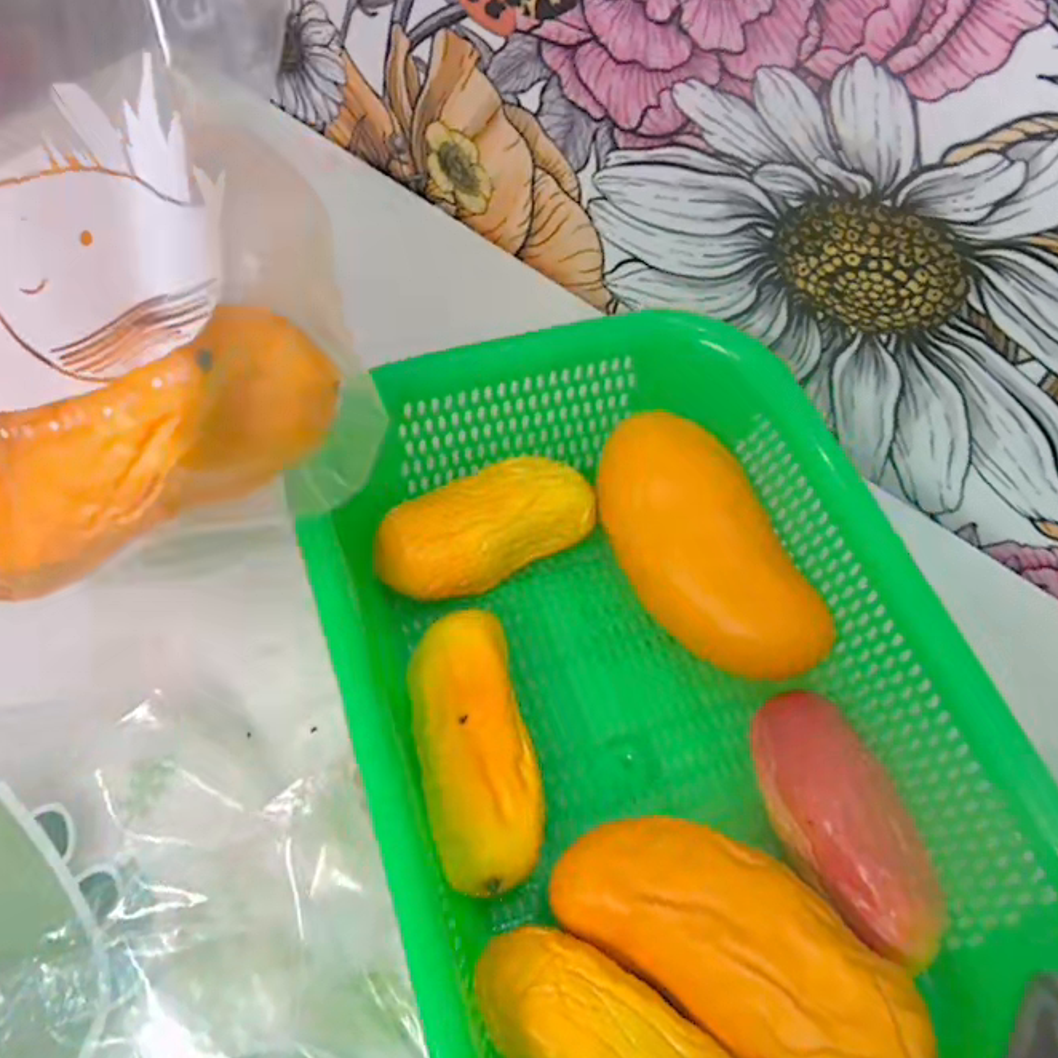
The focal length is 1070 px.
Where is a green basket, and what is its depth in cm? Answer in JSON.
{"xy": [1026, 838], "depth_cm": 43.0}
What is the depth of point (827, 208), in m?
0.577
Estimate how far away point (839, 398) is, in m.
0.642
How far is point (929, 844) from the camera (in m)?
0.471
